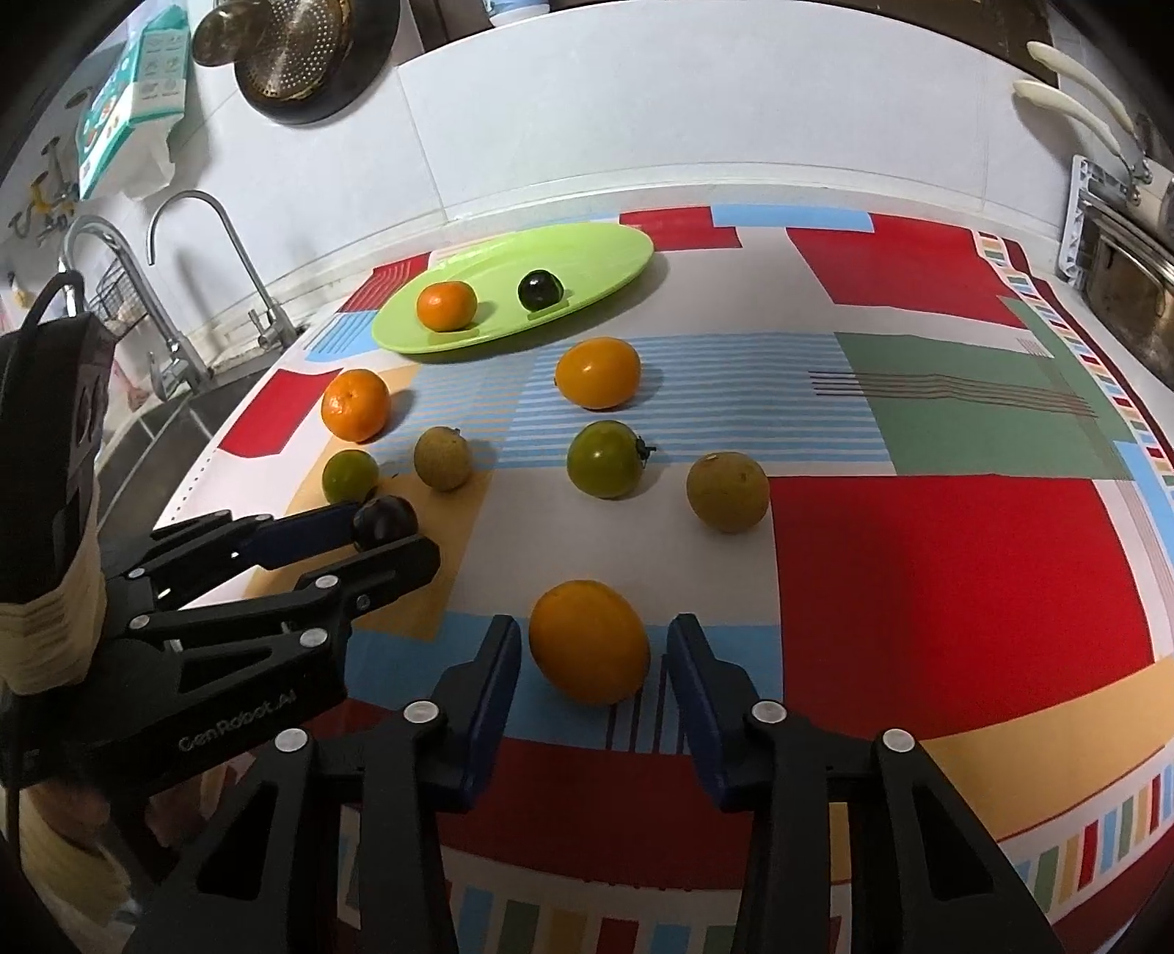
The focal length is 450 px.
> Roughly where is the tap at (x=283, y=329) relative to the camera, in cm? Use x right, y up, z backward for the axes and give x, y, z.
(-37.2, 21.0, -41.8)
